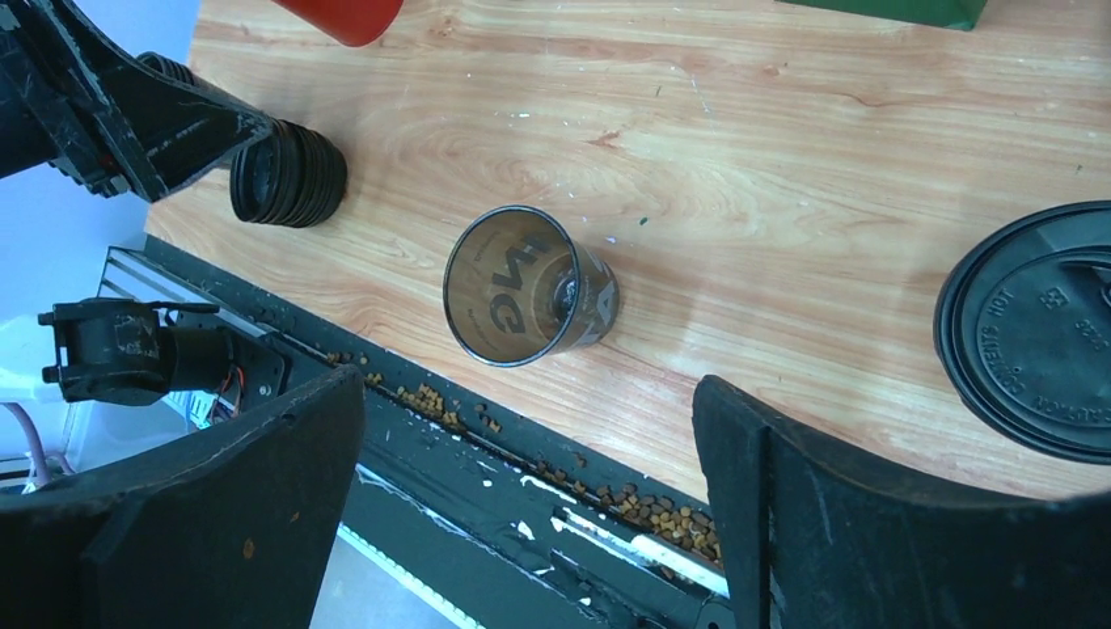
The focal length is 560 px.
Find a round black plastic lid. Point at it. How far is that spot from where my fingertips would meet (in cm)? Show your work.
Where the fingertips would meet: pixel (527, 379), depth: about 14.9 cm
Round black plastic lid: pixel (1035, 326), depth: about 19.0 cm
Ahead = object depth - fingertip depth = 19.0 - 14.9 = 4.1 cm
Right of the fingertips: about 17.2 cm
Down from the fingertips: about -1.3 cm
Distance = sqrt(ahead^2 + right^2 + down^2) = sqrt(4.1^2 + 17.2^2 + (-1.3)^2) = 17.7 cm
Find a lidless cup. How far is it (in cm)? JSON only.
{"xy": [524, 282], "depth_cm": 38.1}
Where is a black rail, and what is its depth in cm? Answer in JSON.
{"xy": [524, 498], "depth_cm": 40.0}
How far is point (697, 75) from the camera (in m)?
0.362
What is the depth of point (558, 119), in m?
0.411
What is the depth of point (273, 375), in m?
0.535
